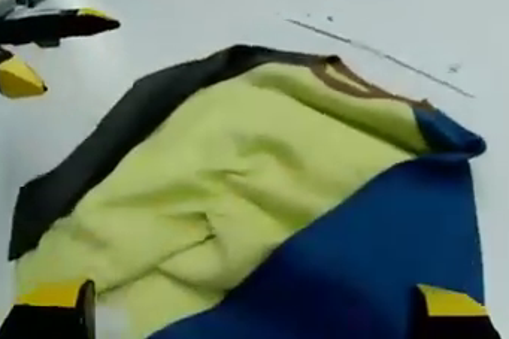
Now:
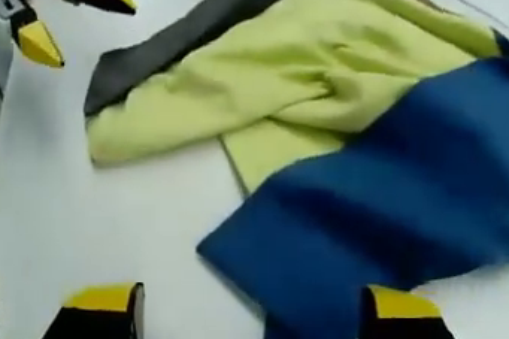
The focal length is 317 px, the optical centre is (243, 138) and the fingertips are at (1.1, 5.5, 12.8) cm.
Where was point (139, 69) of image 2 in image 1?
[50, 208]
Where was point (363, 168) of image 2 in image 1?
[232, 330]
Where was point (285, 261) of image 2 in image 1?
out of view
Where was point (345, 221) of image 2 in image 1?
out of view
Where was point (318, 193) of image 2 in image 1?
out of view
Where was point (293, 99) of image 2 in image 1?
[175, 247]
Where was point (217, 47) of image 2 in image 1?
[107, 188]
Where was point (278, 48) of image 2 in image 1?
[161, 185]
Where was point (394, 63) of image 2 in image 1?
[286, 190]
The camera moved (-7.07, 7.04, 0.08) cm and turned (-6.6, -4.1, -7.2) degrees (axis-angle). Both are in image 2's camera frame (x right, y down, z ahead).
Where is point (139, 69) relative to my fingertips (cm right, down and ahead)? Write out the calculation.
Same point in image 1: (50, 208)
Lens distortion: too large to triangulate
Depth by eye ≈ 25.2 cm
Right of the camera ≈ -8.8 cm
Down from the camera ≈ -5.8 cm
Offset = (right, down, depth) − fingertips = (-8.8, -5.8, 25.2) − (1.1, 5.5, 12.8) = (-9.9, -11.3, 12.4) cm
Between the fingers? no
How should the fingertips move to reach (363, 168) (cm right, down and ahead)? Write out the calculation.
Same point in image 1: (232, 330)
Lens distortion: too large to triangulate
Depth by eye ≈ 15.8 cm
Right of the camera ≈ 6.3 cm
Down from the camera ≈ 1.5 cm
Offset = (right, down, depth) − fingertips = (6.3, 1.5, 15.8) − (1.1, 5.5, 12.8) = (5.2, -4.0, 3.0) cm
Between the fingers? no
